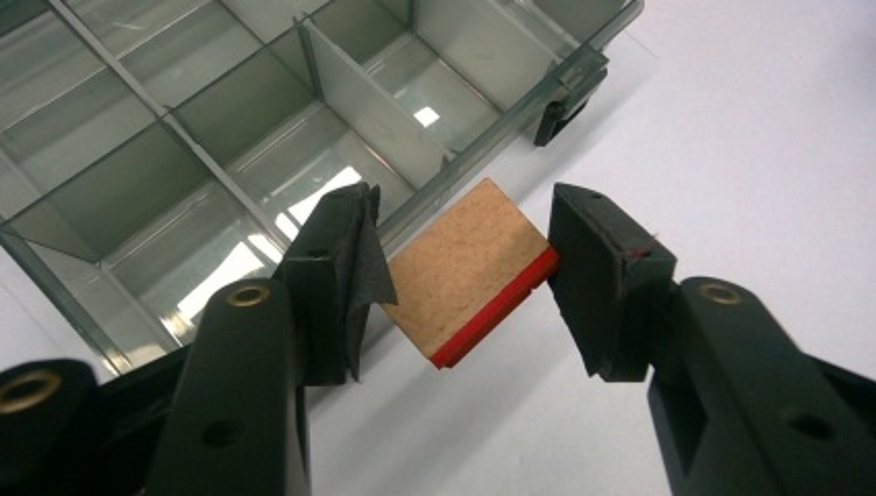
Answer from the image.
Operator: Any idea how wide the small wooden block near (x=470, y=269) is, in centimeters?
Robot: Close to 2.2 centimeters.
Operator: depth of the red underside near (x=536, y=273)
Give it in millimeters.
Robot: Close to 88 millimeters.
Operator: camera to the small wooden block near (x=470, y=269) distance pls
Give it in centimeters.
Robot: I'd estimate 8.7 centimeters.
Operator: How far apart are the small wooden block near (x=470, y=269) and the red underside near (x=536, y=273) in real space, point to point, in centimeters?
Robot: About 1.3 centimeters, straight-line.
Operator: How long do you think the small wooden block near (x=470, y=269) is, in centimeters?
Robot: Roughly 3.2 centimeters.
